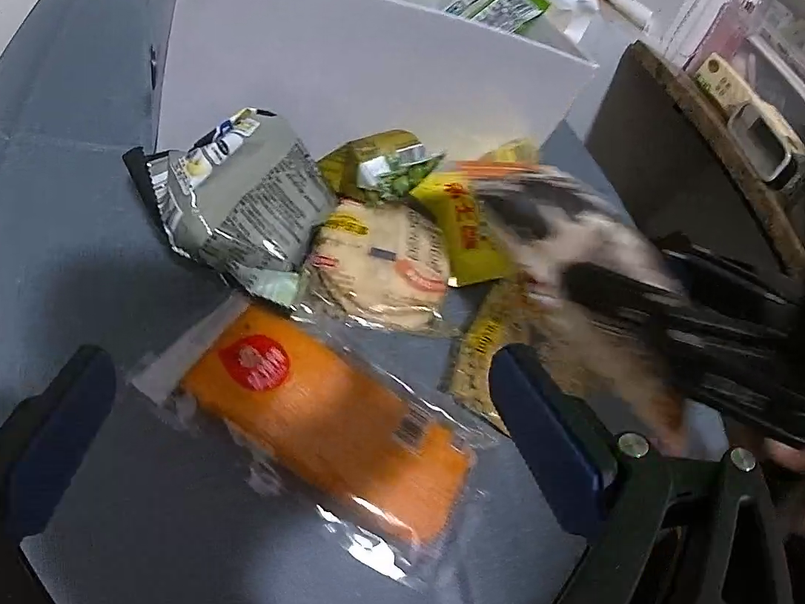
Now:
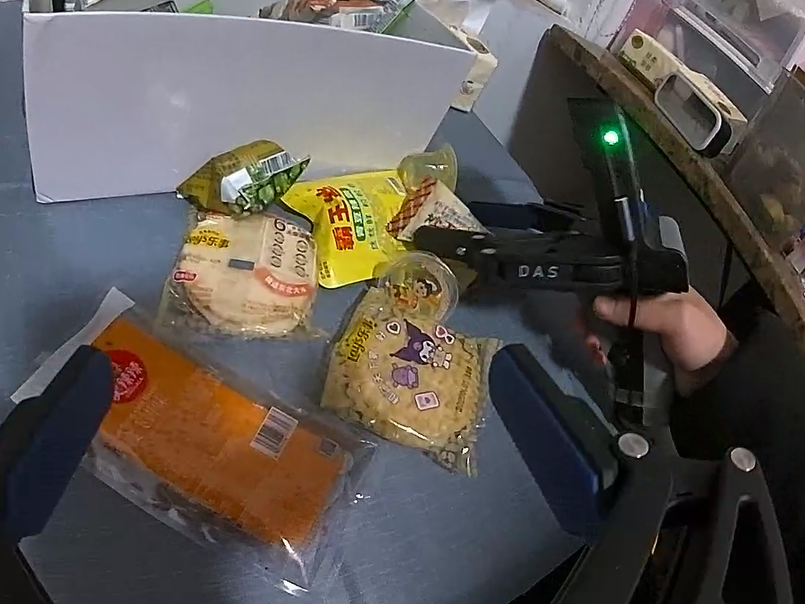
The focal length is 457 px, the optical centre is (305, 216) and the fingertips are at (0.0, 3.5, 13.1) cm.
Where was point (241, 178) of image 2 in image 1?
[379, 166]
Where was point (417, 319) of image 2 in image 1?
[538, 322]
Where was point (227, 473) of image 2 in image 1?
[365, 466]
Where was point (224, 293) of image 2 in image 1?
[366, 282]
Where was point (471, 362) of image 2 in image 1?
[582, 367]
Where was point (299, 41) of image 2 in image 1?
[442, 33]
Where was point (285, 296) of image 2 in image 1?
[423, 291]
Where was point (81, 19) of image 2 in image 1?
out of view
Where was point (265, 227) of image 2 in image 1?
[401, 218]
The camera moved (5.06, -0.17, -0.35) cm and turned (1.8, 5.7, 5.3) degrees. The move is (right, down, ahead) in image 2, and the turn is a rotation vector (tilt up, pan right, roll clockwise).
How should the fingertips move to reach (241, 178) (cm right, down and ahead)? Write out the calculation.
In image 1: (379, 166)
Lens distortion: small
Corrected for the turn = (379, 166) rotated by (-1.8, -5.7, -5.3) degrees = (329, 176)
Disparity in x = 329 - 241 = 88 px
Pixels from centre = 329 - 305 = 24 px
Depth = (focal length · move right - pixels from centre · move ahead) / disparity = (457 · 5.06 - 24 · (-0.35)) / 88 = (2312.42 - (-8.4)) / 88 = 2320.82 / 88 = 26.4 cm
Right of the camera = (x - centre x) · depth / focal length = (241 - 305) · 26.4 / 457 = -3.7 cm
Down from the camera = (y - centre y) · depth / focal length = (178 - 216) · 26.4 / 457 = -2.2 cm
From the fingertips = (right, down, depth) - fingertips = (-3.7, -2.2, 26.4) - (0.0, 3.5, 13.1) = (-3.7, -5.7, 13.3) cm
Would the fingertips close on that exact spot? no
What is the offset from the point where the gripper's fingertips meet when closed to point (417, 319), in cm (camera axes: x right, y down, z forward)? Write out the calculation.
In image 1: (538, 322)
Lens distortion: too large to triangulate
Depth ≈ 24.6 cm
Right of the camera ≈ 6.3 cm
Down from the camera ≈ 5.8 cm
From the fingertips = (right, down, depth) - fingertips = (6.3, 5.8, 24.6) - (0.0, 3.5, 13.1) = (6.3, 2.3, 11.5) cm
Would the fingertips close on that exact spot? no
